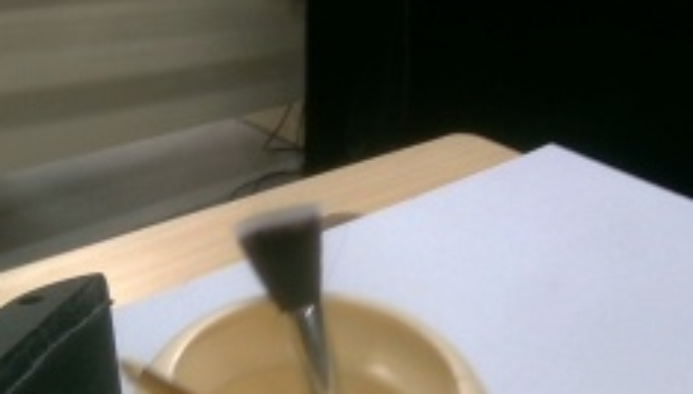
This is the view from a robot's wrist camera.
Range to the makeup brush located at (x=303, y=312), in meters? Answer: About 0.188 meters
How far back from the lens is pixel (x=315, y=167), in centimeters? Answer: About 155.2 centimeters
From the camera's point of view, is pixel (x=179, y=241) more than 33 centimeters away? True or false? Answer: True
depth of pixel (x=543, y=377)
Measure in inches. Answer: About 12.7 inches
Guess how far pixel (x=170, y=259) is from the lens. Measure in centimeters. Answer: About 42.9 centimeters
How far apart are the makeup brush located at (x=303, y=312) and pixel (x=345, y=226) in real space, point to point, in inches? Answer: About 10.2 inches
